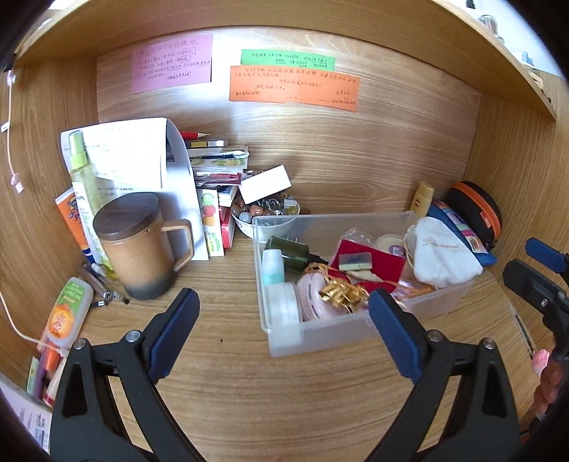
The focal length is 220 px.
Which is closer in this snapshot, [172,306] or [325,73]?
[172,306]

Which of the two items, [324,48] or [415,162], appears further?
[415,162]

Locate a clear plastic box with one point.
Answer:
(284, 341)

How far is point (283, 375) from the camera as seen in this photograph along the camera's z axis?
181mm

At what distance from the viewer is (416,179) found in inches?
15.48

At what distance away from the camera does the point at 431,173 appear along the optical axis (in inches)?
15.18

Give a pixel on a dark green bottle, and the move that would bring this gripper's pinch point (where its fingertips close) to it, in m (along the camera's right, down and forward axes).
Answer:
(288, 252), offset (0.005, -0.007, 0.138)

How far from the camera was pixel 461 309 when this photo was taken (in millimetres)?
240

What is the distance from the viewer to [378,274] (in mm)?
204

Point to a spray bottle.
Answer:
[83,174]

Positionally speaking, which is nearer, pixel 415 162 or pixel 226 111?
pixel 226 111

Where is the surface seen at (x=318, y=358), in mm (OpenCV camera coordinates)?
(35, 135, 199)

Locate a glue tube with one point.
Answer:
(67, 309)

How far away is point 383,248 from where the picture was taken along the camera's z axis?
25.0 cm

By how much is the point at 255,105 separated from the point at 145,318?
33.9 centimetres

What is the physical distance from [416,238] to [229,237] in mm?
243

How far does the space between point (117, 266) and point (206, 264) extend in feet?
0.438

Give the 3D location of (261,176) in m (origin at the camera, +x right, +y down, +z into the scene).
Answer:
(-0.032, -0.075, 0.297)

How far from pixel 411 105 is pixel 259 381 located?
0.475 metres

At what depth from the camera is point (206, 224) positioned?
0.926 feet

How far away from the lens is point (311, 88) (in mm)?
288

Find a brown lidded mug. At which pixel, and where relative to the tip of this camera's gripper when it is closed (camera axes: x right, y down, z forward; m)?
(142, 245), offset (-0.149, -0.019, 0.063)

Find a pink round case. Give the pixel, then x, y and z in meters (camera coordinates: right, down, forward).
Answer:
(313, 295), at (0.027, 0.062, 0.200)
